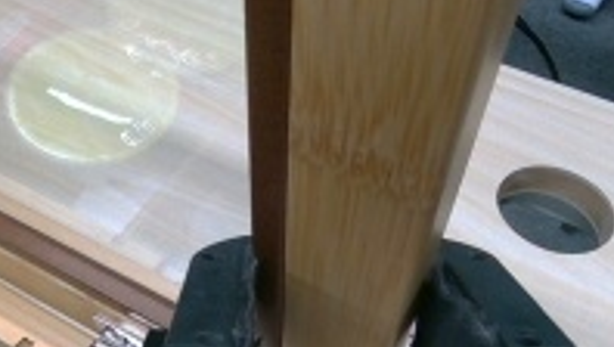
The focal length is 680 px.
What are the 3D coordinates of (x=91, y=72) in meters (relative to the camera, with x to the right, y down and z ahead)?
(-0.108, -0.050, 0.341)

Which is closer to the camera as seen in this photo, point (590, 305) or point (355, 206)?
point (355, 206)

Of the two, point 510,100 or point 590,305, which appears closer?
point 590,305

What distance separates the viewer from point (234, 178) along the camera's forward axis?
29.6 centimetres

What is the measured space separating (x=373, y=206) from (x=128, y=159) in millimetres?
239

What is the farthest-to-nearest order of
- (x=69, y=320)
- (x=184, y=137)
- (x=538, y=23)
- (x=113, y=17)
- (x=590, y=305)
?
(x=538, y=23)
(x=113, y=17)
(x=184, y=137)
(x=590, y=305)
(x=69, y=320)

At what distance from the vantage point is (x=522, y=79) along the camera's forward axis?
0.357m

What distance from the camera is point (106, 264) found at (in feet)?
0.508

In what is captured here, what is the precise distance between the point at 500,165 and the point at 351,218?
0.245 meters

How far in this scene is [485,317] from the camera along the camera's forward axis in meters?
0.079

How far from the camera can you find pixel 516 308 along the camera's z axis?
0.262 feet

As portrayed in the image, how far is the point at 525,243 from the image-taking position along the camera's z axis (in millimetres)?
280

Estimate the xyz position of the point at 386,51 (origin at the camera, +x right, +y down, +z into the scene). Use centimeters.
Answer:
(0.7, -1.1, 6.4)

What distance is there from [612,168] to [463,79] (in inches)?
10.99

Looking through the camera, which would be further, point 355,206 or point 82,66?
point 82,66

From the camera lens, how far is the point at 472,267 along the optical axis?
9.3 cm

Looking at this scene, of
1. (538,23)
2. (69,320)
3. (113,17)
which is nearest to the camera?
(69,320)

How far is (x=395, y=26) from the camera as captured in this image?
0.205 ft

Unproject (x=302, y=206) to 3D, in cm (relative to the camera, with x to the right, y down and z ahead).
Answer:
(-0.1, 0.4, 8.2)

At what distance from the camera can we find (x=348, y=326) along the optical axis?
0.093m

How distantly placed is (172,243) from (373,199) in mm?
202
